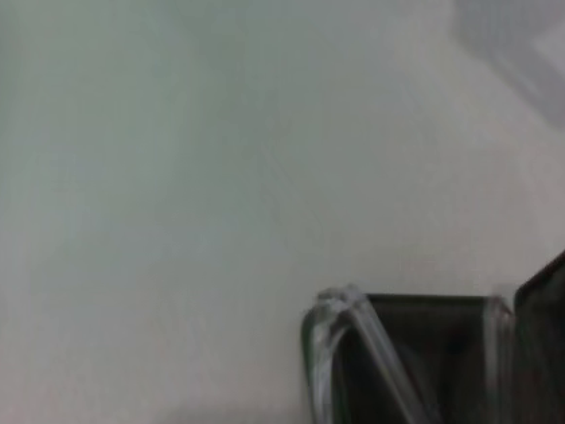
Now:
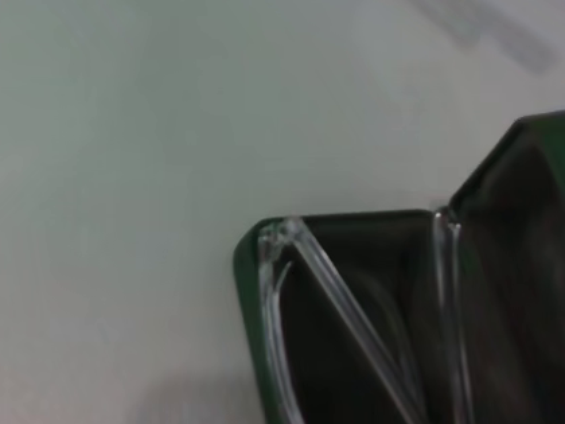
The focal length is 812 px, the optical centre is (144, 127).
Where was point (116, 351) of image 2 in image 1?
[204, 412]
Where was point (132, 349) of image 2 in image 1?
[219, 411]
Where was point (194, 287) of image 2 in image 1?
[278, 355]
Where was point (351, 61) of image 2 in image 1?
[433, 143]
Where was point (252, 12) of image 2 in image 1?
[340, 89]
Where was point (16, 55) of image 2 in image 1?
[121, 119]
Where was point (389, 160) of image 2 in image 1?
[467, 244]
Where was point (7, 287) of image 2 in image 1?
[106, 341]
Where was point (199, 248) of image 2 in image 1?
[284, 317]
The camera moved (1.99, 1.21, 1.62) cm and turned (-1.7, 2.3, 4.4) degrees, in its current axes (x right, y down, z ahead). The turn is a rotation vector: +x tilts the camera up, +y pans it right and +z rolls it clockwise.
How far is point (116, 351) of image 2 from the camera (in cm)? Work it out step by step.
Same point in image 1: (204, 412)
Lens distortion: small
Corrected for the turn = (204, 412) rotated by (1.7, -2.3, -4.4) degrees = (191, 380)
Disparity in x = 191 − 116 = 75 px
Pixels from centre = 191 − 144 = 47 px
Depth = (focal length × move right − pixels from centre × move ahead) / disparity = (812 × 1.99 − 47 × 1.62) / 75 = (1615.88 − 76.14) / 75 = 1539.74 / 75 = 20.5 cm
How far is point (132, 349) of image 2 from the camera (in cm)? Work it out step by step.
Same point in image 1: (219, 411)
Lens distortion: small
Corrected for the turn = (219, 411) rotated by (1.7, -2.3, -4.4) degrees = (206, 378)
Disparity in x = 206 − 132 = 74 px
Pixels from centre = 206 − 144 = 62 px
Depth = (focal length × move right − pixels from centre × move ahead) / disparity = (812 × 1.99 − 62 × 1.62) / 74 = (1615.88 − 100.44) / 74 = 1515.44 / 74 = 20.5 cm
